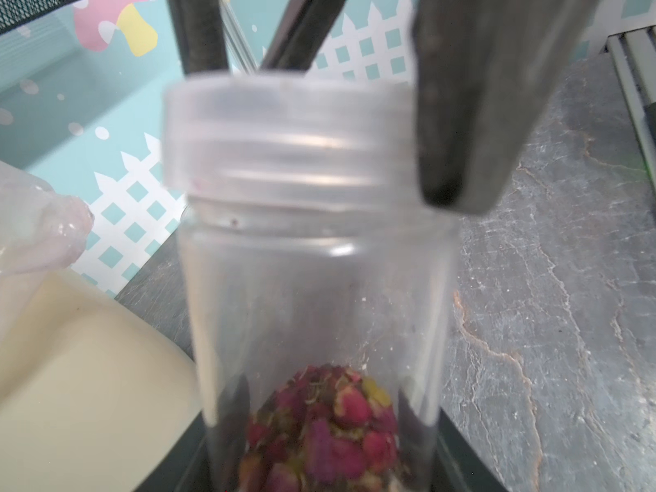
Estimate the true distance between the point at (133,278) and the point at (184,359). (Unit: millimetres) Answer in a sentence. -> My estimate is 341 mm.
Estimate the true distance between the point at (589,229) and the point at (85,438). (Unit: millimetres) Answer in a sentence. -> My estimate is 432 mm.
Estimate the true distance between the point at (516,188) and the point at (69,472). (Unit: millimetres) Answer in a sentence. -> My estimate is 455 mm.
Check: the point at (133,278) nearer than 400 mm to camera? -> No
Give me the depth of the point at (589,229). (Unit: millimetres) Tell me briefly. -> Looks like 263 mm.
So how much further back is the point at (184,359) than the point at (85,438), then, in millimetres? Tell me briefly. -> Approximately 83 mm.
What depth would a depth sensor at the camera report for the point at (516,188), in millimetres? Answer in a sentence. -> The depth is 323 mm.
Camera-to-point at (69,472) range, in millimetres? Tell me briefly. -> Close to 173 mm.
